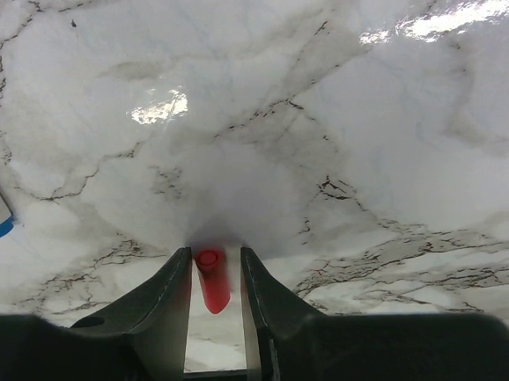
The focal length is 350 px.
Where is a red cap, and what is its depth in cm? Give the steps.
Position in the image: (210, 260)
Endpoints: (201, 282), (228, 279)
Apparent size = √((228 - 201)² + (282 - 279)²) = 27 px
True size ≈ 1.2 cm
Distance = focal length × true size / apparent size = 350 × 1.2 / 27 = 15.6 cm
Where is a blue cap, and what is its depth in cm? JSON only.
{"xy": [1, 230], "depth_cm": 14.3}
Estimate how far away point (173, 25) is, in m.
0.096
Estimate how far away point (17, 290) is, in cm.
18.4
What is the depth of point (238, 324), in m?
0.185
